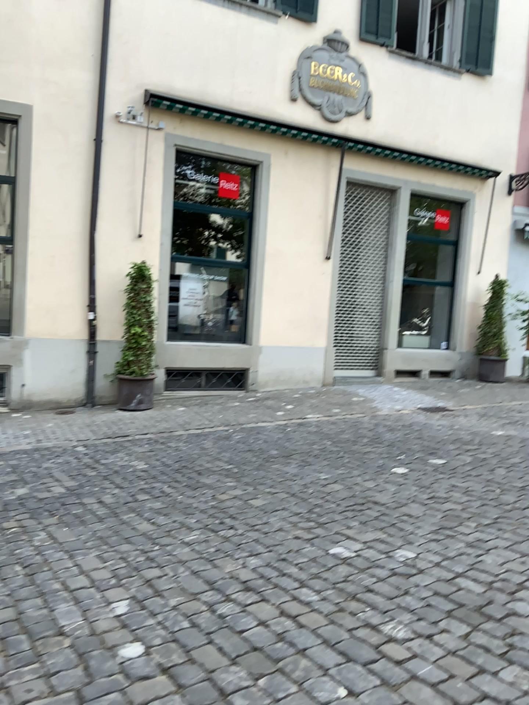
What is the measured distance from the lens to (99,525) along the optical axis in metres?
3.87

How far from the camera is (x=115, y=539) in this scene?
11.9 feet

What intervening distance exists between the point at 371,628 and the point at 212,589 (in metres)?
0.83

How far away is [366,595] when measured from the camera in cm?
283

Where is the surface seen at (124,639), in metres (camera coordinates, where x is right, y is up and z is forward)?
(-0.60, -1.23, 2.48)

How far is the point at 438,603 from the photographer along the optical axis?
274 centimetres

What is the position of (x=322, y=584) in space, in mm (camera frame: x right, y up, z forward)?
(288, -1186, 2961)

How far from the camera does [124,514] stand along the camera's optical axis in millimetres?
4082

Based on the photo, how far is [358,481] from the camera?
15.6ft

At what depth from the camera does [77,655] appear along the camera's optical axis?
7.77 feet

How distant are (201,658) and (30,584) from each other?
1.19 metres

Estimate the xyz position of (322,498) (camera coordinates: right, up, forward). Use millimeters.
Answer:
(425, -1109, 4367)

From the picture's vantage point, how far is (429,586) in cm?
291

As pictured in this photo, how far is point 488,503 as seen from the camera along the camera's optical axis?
4191 mm
